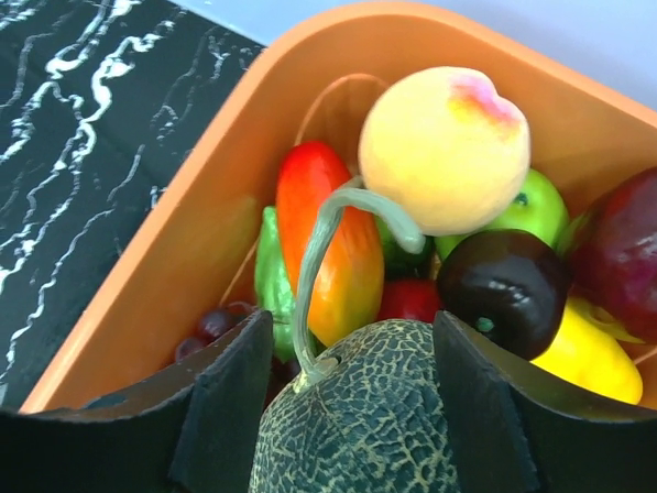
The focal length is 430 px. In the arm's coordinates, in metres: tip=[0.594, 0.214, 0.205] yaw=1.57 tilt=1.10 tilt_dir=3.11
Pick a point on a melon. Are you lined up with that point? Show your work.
Melon: pixel (363, 435)
Where the gripper would land, going straight down: (347, 329)
Gap right in the picture ≈ 0.004 m
Gap up in the picture ≈ -0.038 m
Picture right, in the arm's axes = (cos(yaw), sin(yaw)) = (cos(1.57), sin(1.57)) = (0.001, 1.000)
Picture up, in the arm's axes = (-sin(yaw), cos(yaw)) = (-1.000, 0.001)
Move = gap right · picture right + gap up · picture up = 0.004 · (0.001, 1.000) + (-0.038) · (-1.000, 0.001) = (0.038, 0.004) m
Target = tip + move = (0.594, 0.214) + (0.038, 0.004) = (0.632, 0.218) m
Distance to move = √(0.038² + 0.004²) = 0.038 m
Lined up (within 0.02 m)? 0.038 ≥ 0.02, so no
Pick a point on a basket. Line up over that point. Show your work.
Basket: pixel (220, 194)
Where the gripper would land, going straight down: (347, 329)
Gap right in the picture ≈ -0.060 m
Gap up in the picture ≈ 0.063 m
Picture right, in the arm's axes = (cos(yaw), sin(yaw)) = (cos(1.57), sin(1.57)) = (0.001, 1.000)
Picture up, in the arm's axes = (-sin(yaw), cos(yaw)) = (-1.000, 0.001)
Move = gap right · picture right + gap up · picture up = -0.060 · (0.001, 1.000) + 0.063 · (-1.000, 0.001) = (-0.063, -0.060) m
Target = tip + move = (0.594, 0.214) + (-0.063, -0.060) = (0.531, 0.154) m
Distance to move = √((-0.063)² + (-0.060)²) = 0.087 m
Already lined up (within 0.02 m)? 0.087 ≥ 0.02, so no
